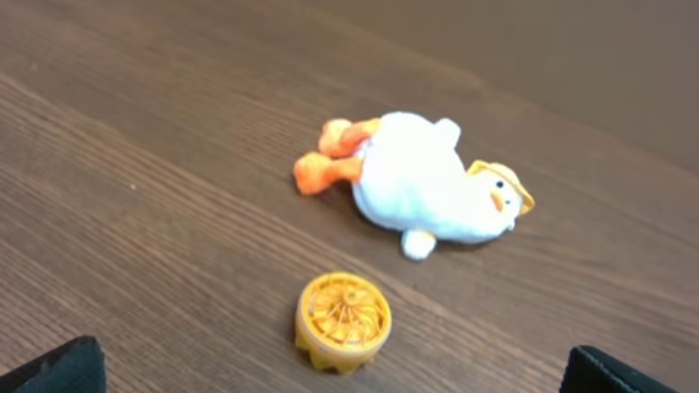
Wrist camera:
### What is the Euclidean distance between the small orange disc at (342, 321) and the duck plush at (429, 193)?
Approx. 0.108 m

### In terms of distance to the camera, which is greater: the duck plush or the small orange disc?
The duck plush

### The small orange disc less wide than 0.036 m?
No

